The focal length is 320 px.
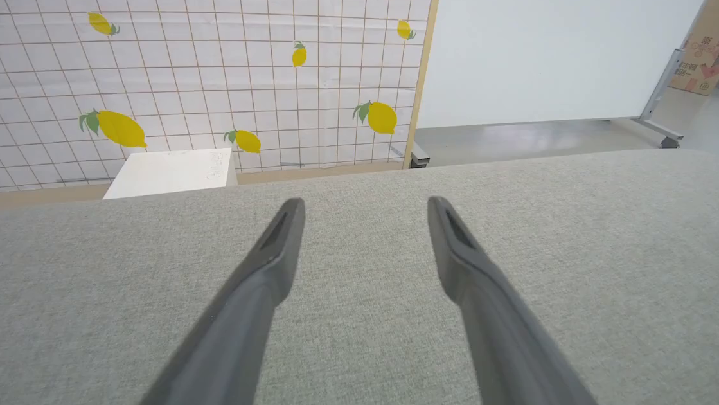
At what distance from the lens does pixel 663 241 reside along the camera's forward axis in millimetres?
244

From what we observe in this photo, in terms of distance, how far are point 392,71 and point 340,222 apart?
595 millimetres

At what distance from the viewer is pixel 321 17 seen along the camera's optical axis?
2.030 feet

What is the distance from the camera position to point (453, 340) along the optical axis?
0.169 m

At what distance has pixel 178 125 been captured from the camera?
678 mm

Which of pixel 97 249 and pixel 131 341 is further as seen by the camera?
pixel 97 249

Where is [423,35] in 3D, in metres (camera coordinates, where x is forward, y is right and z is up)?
(0.695, 0.147, 0.385)

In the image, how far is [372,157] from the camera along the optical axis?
0.865 m

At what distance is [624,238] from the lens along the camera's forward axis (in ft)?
0.805

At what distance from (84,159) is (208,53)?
38.3 centimetres

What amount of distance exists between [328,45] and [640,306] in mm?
662

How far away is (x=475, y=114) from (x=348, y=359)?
109.8 cm

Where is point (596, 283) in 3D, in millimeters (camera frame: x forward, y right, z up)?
(206, 155, -53)

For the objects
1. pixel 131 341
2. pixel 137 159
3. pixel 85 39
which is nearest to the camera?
pixel 131 341

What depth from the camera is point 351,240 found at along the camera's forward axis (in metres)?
0.226

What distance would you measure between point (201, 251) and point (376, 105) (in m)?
0.645

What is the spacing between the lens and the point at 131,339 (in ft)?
0.516

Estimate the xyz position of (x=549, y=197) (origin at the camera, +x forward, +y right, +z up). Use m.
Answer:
(0.289, 0.175, 0.005)

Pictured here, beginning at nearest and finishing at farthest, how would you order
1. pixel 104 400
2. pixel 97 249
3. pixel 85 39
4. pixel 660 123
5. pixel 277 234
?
pixel 277 234 → pixel 104 400 → pixel 97 249 → pixel 85 39 → pixel 660 123

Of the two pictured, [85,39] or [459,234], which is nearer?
[459,234]

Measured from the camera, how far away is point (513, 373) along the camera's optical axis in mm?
63

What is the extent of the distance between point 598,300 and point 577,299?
14 mm

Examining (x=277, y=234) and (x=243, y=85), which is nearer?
(x=277, y=234)
